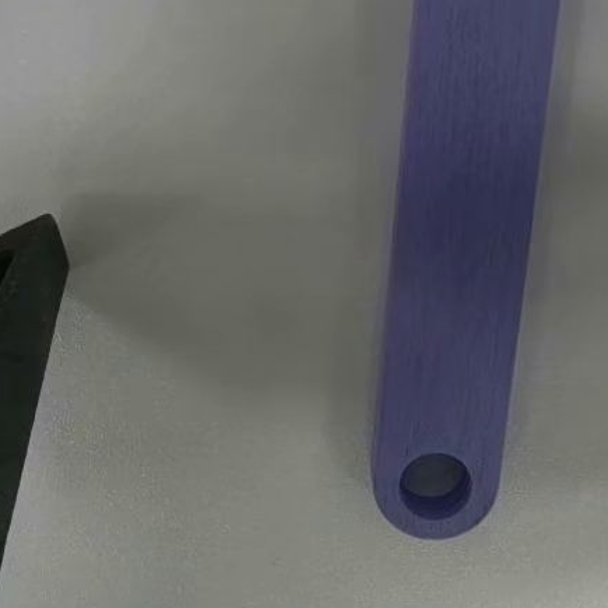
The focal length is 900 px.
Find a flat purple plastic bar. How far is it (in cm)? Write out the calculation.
Position in the image: (470, 208)
Edges: (396, 201), (534, 215)
Span in the image = √((534 − 396)² + (215 − 201)²) = 139 px
Physical span ≈ 1.8 cm
Distance = focal length × physical span / span in the image = 900 × 1.8 / 139 = 11.7 cm
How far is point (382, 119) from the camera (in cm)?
12.3
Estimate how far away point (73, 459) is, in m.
0.135
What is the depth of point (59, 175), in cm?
12.5
